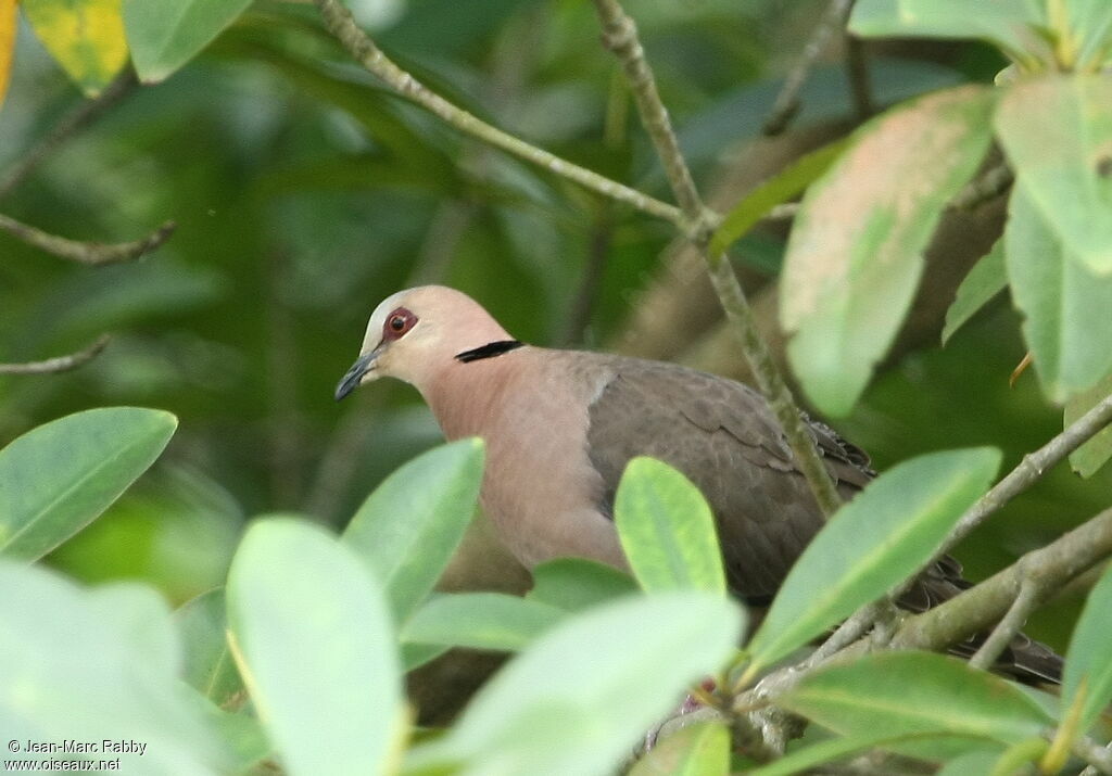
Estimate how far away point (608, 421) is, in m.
5.54
